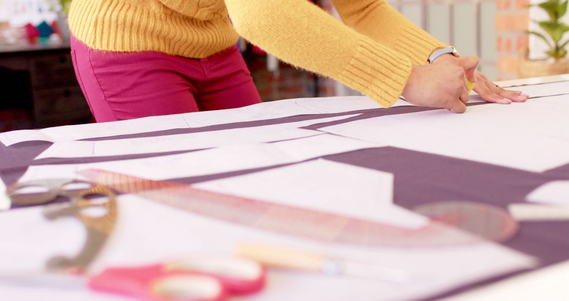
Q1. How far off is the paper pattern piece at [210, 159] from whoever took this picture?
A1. Approximately 40.8 inches.

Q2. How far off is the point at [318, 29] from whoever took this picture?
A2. Approximately 45.6 inches.

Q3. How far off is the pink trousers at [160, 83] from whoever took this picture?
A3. Approximately 59.4 inches.

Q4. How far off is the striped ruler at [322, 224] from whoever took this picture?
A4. Approximately 32.3 inches.

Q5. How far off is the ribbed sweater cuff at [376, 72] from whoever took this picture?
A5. Approximately 47.3 inches.

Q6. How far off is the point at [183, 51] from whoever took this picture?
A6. Approximately 60.8 inches.

